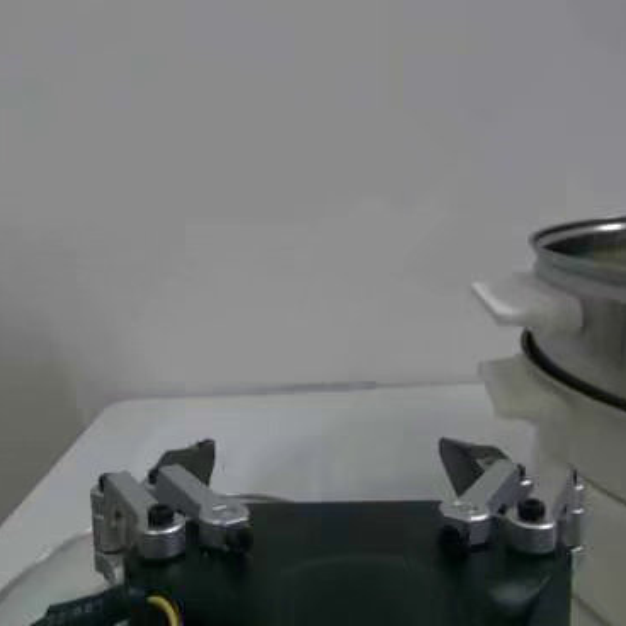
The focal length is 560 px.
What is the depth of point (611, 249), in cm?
43.3
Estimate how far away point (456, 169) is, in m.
0.636
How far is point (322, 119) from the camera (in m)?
0.629
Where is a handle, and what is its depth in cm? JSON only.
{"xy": [523, 300], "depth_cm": 31.9}
